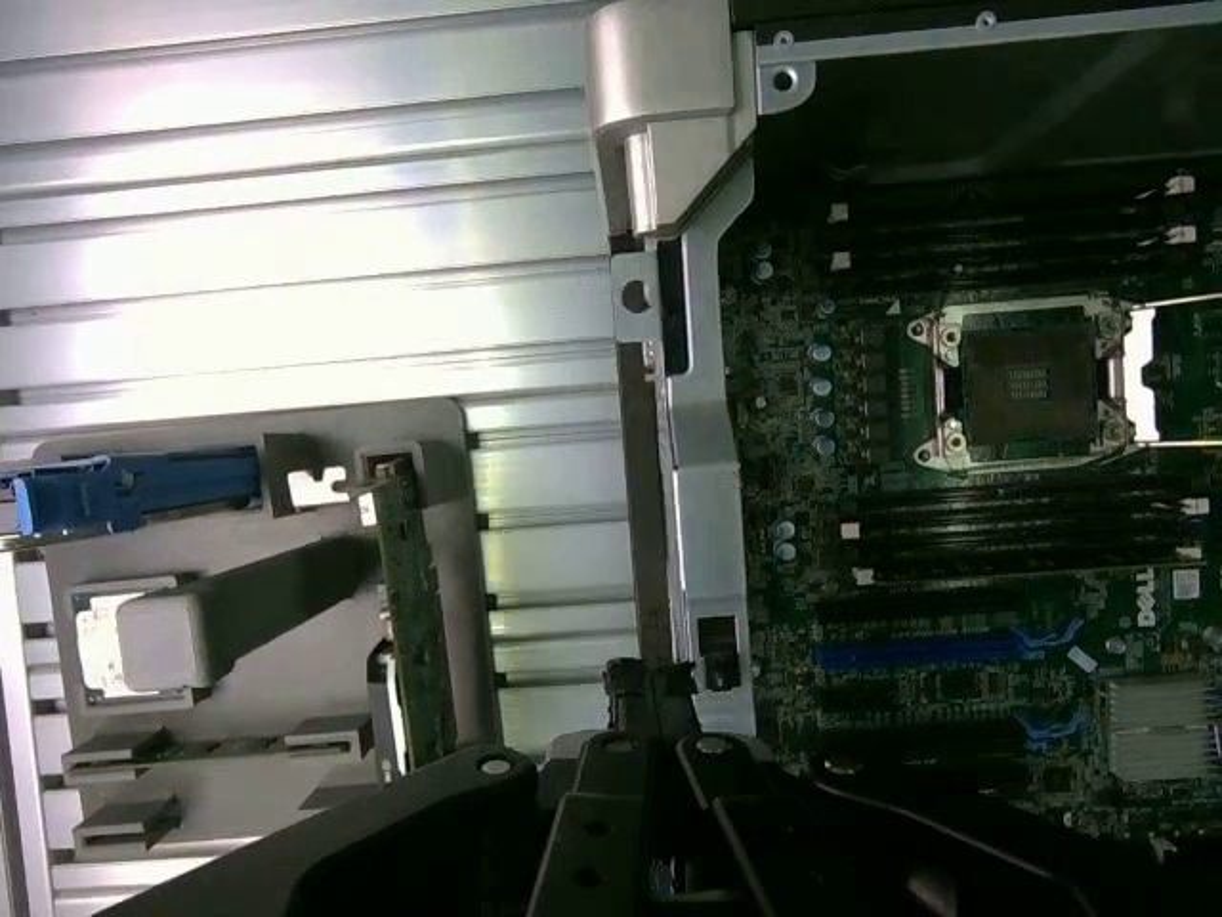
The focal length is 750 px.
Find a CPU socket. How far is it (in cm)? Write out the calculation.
Position in the image: (1028, 371)
Edges: (933, 388), (1124, 379)
Apparent span = sqrt((1124 - 933)**2 + (388 - 379)**2) = 191 px
Actual span ~ 8.3 cm
Depth = focal length * actual span / apparent span = 750 * 8.3 / 191 = 32.6 cm
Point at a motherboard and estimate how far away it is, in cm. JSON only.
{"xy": [974, 367], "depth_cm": 33.2}
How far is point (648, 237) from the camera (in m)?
0.205
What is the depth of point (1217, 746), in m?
0.334
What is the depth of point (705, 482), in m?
0.193
